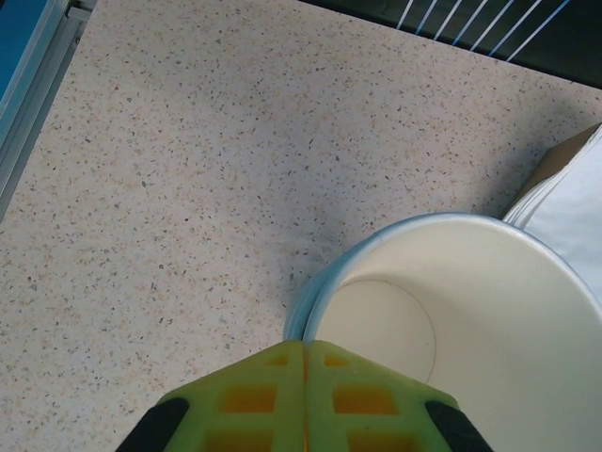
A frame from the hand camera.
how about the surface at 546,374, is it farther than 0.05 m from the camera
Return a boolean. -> true
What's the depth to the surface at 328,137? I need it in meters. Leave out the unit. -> 0.309
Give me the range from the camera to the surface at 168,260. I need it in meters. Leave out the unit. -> 0.277
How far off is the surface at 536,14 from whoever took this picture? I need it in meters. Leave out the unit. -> 0.296
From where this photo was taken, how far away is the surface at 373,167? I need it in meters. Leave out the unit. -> 0.308
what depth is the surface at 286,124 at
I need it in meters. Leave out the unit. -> 0.308
